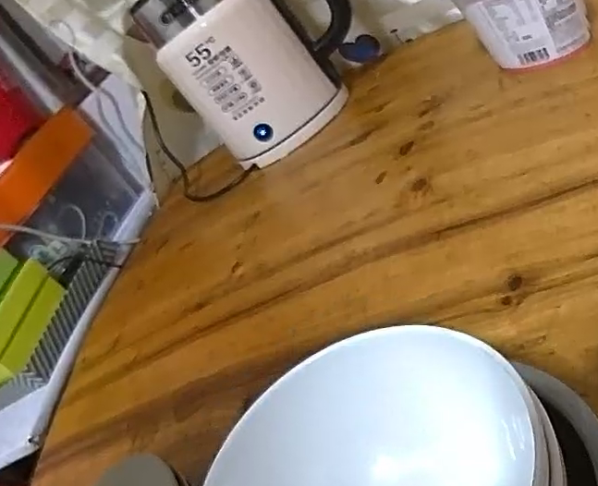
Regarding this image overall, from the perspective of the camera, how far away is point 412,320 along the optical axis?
29.4 centimetres

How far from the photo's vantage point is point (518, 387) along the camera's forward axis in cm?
13.4

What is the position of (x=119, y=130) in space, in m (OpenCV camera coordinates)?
(-0.313, -0.205, 0.940)

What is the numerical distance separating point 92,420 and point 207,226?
0.228 m

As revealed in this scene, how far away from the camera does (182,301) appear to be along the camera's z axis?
0.515 m

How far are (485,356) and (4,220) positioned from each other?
2.683 ft

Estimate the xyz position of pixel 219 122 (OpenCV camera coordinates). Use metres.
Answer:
(-0.091, -0.133, 0.613)

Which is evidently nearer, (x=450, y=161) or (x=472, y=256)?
(x=472, y=256)

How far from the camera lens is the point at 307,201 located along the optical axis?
0.486 metres

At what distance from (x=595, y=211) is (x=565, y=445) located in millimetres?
164

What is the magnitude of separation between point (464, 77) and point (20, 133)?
0.680 metres

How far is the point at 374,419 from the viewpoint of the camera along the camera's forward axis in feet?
0.592

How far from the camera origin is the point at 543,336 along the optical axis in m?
0.231

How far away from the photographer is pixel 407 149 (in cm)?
44.7

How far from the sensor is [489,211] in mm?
322

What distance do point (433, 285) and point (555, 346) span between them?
0.296ft

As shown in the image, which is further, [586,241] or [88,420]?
[88,420]

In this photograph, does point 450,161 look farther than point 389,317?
Yes

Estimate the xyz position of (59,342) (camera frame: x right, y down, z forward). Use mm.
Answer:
(-324, 106, 708)

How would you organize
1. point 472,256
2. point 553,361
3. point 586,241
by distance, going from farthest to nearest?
point 472,256, point 586,241, point 553,361

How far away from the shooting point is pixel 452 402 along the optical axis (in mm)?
163

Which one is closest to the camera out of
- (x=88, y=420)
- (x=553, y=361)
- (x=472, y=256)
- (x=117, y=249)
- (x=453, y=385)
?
(x=453, y=385)

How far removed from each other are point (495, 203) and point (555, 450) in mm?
218
